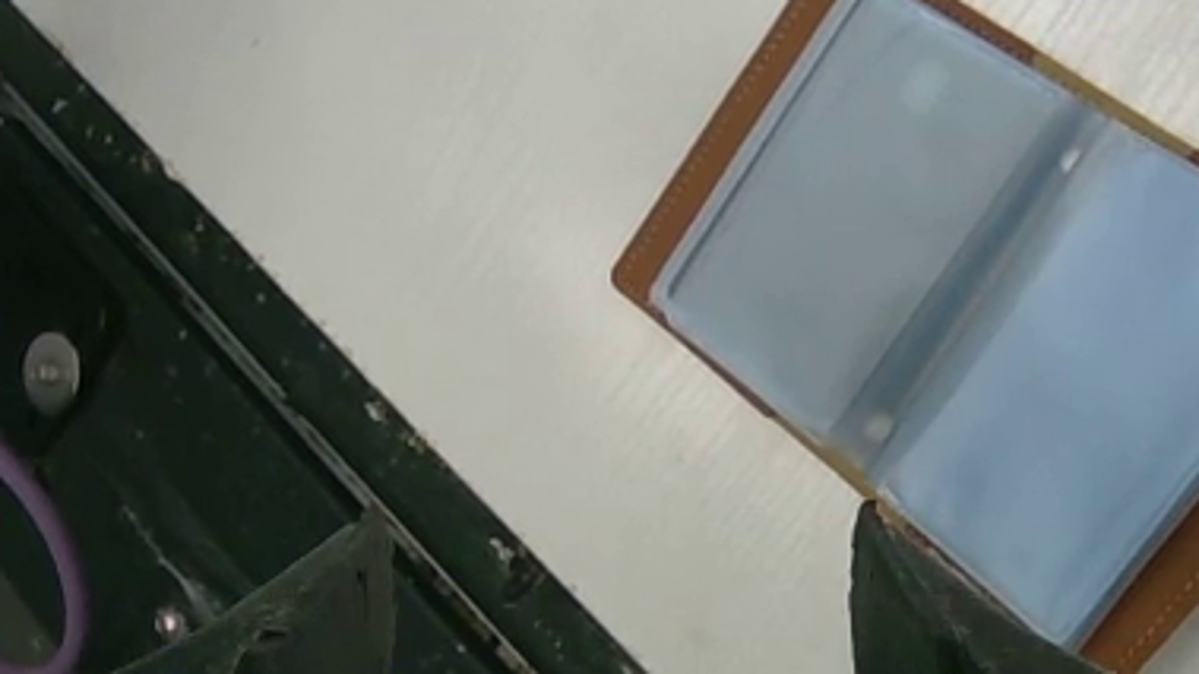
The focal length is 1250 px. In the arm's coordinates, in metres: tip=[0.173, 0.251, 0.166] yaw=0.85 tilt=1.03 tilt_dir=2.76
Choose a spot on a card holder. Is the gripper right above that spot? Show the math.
Card holder: pixel (839, 359)
Going straight down, the gripper lands at: (948, 516)
Gap right in the image: about -0.025 m
Gap up in the image: about 0.036 m
Image right, in the arm's axes = (cos(yaw), sin(yaw)) = (cos(0.85), sin(0.85)) = (0.660, 0.751)
Image up, in the arm's axes = (-sin(yaw), cos(yaw)) = (-0.751, 0.660)
Move = gap right * image right + gap up * image up = -0.025 * (0.660, 0.751) + 0.036 * (-0.751, 0.660) = (-0.044, 0.005) m
New position = tip + move = (0.173, 0.251) + (-0.044, 0.005) = (0.129, 0.256) m
Distance to move = sqrt((-0.044)^2 + 0.005^2) = 0.044 m
Lined up (within 0.02 m)? 0.044 >= 0.02, so no
